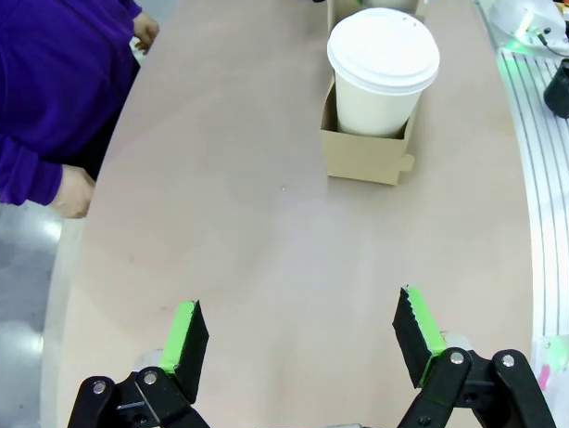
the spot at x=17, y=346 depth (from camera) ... 1490 mm
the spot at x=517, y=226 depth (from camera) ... 330 mm
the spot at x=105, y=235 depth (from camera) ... 441 mm
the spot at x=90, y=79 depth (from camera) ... 466 mm
